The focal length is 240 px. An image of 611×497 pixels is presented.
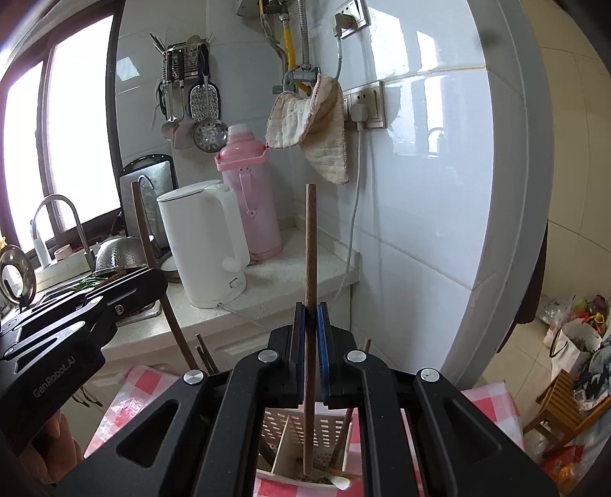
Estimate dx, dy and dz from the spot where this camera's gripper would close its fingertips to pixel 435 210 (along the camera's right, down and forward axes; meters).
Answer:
(0.191, -0.099, 0.183)

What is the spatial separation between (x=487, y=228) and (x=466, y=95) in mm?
173

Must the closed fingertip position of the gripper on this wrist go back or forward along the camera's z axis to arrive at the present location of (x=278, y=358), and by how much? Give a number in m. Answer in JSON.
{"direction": "back", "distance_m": 0.052}

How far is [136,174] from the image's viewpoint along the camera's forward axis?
0.708 m

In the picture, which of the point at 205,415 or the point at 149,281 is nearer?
the point at 205,415

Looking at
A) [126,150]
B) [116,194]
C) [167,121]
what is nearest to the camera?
[167,121]

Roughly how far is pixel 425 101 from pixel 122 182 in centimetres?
100.4

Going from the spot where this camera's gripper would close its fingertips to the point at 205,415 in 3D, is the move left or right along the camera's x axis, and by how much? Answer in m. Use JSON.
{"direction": "left", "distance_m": 0.033}

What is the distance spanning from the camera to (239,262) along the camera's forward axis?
1.422 ft

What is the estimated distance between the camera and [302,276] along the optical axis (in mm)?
550

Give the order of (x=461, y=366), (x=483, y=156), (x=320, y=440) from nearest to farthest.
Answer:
(x=483, y=156), (x=320, y=440), (x=461, y=366)

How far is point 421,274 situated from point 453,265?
77mm

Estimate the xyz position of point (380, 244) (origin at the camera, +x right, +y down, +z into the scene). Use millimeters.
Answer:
(148, -16, 463)

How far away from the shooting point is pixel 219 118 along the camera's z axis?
0.616 metres

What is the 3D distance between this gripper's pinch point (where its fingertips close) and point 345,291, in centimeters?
49.5

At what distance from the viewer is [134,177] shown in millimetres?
707

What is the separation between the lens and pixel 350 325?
0.684 m

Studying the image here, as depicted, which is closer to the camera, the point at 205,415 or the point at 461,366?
the point at 205,415

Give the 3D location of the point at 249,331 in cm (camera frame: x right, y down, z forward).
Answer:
(-13.6, 18.6, 52.6)

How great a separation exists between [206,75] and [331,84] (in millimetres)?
451

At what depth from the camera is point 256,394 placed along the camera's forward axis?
0.061m

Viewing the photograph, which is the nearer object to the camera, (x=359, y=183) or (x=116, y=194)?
(x=359, y=183)

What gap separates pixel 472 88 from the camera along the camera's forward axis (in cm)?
17.8

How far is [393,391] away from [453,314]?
338mm

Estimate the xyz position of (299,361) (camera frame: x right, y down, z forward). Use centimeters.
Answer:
(-0.3, 3.9, 7.9)

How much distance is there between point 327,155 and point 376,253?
8.90 inches

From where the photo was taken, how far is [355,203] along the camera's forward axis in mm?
491
